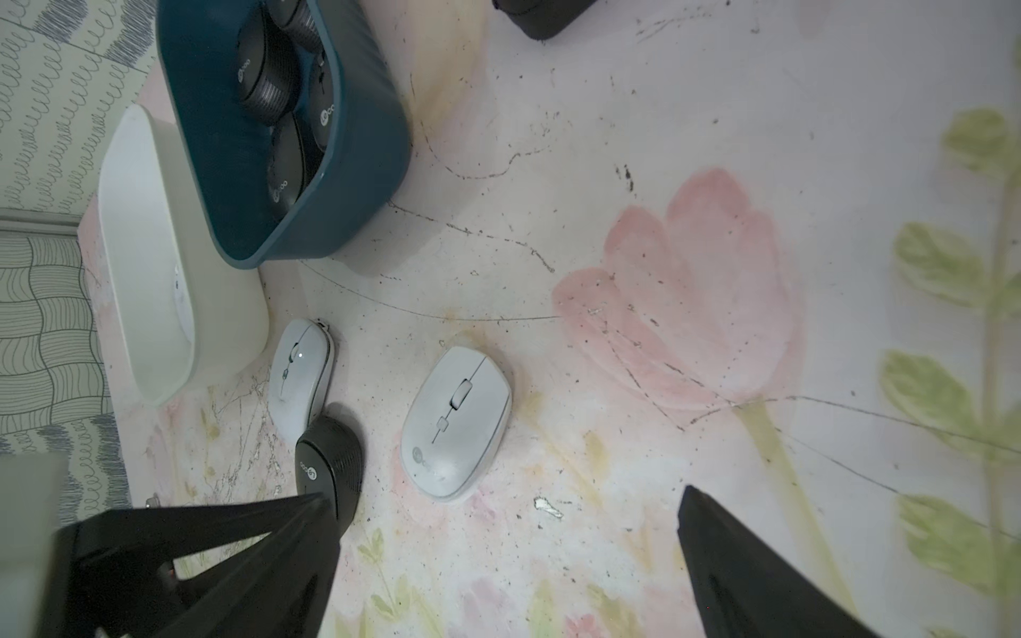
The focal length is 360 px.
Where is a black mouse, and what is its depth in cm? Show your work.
Position in the image: (267, 74)
Opposite edges: (236, 65), (298, 65)
Size in pixels = 298 - 236 = 62 px
True size ≈ 4.9 cm
Depth = focal length * true size / size in pixels = 360 * 4.9 / 62 = 28.5 cm
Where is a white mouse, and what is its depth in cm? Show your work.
Position in the image: (459, 413)
Opposite edges: (422, 491), (489, 358)
Size in pixels = sqrt((489 - 422)^2 + (491 - 358)^2) = 149 px
True size ≈ 8.8 cm
Depth = focal length * true size / size in pixels = 360 * 8.8 / 149 = 21.3 cm
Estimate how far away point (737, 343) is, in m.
0.159
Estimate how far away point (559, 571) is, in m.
0.209
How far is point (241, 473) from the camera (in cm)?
39.3
